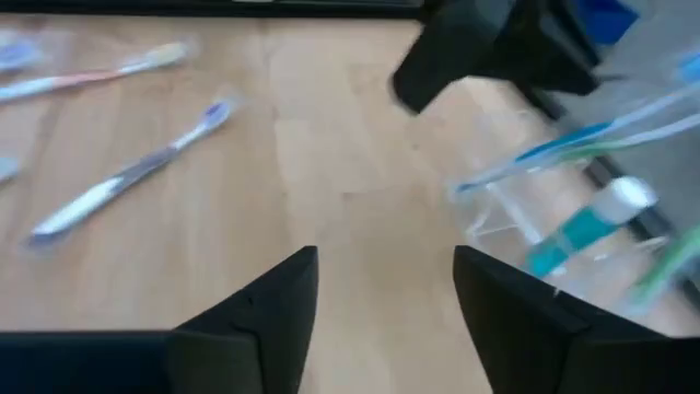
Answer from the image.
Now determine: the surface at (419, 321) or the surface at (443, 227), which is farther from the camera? surface at (443, 227)
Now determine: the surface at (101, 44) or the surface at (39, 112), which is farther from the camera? surface at (101, 44)
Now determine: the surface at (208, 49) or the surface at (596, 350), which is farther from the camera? surface at (208, 49)
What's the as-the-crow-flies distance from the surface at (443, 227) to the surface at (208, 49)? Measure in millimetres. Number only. 331
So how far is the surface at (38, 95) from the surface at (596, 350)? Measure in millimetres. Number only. 444
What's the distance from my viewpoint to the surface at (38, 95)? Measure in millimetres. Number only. 327
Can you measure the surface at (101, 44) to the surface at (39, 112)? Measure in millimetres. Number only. 119
